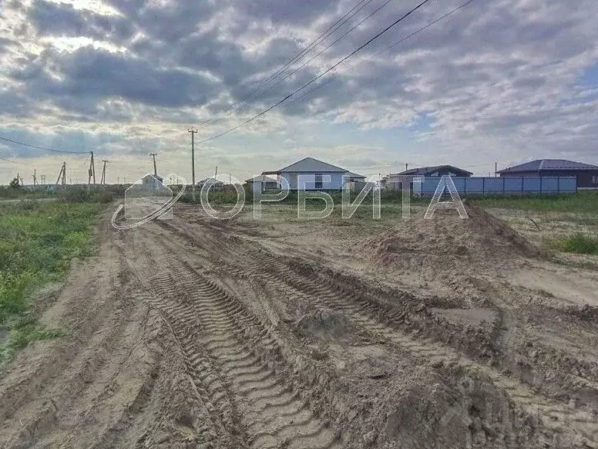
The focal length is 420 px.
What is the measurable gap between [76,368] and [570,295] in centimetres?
700

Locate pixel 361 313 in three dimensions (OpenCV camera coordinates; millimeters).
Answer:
(873, 1235, 5930)

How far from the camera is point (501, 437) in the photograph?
3.06 m

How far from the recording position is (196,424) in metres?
3.17

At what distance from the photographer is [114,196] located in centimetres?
5045

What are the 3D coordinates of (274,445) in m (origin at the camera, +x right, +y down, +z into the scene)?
(-0.17, 1.54, 3.02)

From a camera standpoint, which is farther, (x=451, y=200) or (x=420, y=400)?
(x=451, y=200)

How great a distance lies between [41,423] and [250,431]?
5.34 feet

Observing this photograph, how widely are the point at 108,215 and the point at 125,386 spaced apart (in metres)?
24.3

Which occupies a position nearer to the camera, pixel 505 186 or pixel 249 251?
pixel 249 251

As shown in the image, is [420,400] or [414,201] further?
[414,201]

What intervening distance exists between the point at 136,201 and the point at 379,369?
131 feet

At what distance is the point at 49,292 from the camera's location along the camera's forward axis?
7.52m

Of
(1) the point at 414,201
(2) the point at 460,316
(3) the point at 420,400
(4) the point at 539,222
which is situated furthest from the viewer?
(1) the point at 414,201

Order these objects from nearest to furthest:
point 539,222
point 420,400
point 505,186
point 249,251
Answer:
point 420,400 < point 249,251 < point 539,222 < point 505,186

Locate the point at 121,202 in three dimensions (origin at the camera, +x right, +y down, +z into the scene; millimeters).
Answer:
(-17402, -2173, 40371)

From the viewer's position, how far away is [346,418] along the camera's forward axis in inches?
126

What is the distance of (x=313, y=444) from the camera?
3.02 m

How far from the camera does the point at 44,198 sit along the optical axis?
130 ft

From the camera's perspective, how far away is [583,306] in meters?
5.90

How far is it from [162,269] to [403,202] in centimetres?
2330

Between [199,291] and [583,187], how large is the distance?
59.7 metres

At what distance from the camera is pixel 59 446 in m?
2.99
